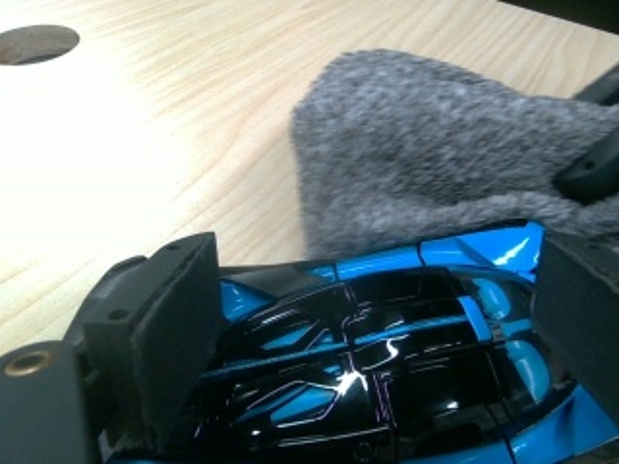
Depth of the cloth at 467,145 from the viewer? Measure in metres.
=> 0.131 m
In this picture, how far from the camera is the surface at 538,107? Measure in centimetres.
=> 12.9 cm
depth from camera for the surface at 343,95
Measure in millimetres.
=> 141 mm
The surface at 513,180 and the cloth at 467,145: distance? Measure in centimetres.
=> 2.0 cm
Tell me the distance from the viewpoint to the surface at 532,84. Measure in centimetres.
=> 22.7 cm
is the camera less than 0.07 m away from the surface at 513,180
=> No
